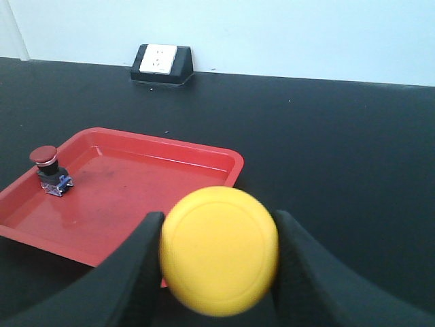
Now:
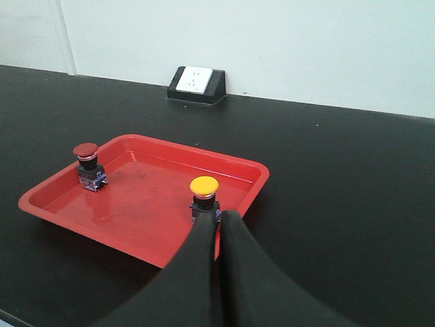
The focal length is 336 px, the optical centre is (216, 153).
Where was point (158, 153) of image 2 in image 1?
[126, 147]
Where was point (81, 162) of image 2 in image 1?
[40, 167]
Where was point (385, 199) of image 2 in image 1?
[361, 178]
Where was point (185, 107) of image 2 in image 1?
[151, 89]
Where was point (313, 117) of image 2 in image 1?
[285, 92]
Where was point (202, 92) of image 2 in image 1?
[168, 72]
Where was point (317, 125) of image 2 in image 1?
[289, 101]
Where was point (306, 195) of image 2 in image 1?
[282, 180]
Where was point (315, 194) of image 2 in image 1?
[291, 178]
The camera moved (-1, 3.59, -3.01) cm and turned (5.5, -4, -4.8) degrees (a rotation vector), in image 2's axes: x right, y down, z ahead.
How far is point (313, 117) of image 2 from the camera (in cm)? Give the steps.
In image 1: (285, 92)
Lens distortion: small
With the camera's turn undone = (285, 92) rotated by (-5.5, 4, 4.8) degrees = (312, 131)
Shift in y = 131 − 117 = 14 px
Pixels from centre = 131 − 153 = -22 px
Depth = (focal length × move down − pixels from centre × move ahead) / shift = (336 × 3.59 − (-22) × (-3.01)) / 14 = (1206.24 − 66.22) / 14 = 1140.02 / 14 = 81.4 cm
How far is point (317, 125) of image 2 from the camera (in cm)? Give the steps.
In image 1: (289, 101)
Lens distortion: small
With the camera's turn undone = (289, 101) rotated by (-5.5, 4, 4.8) degrees = (316, 140)
Shift in y = 140 − 125 = 15 px
Pixels from centre = 140 − 153 = -13 px
Depth = (focal length × move down − pixels from centre × move ahead) / shift = (336 × 3.59 − (-13) × (-3.01)) / 15 = (1206.24 − 39.13) / 15 = 1167.11 / 15 = 77.8 cm
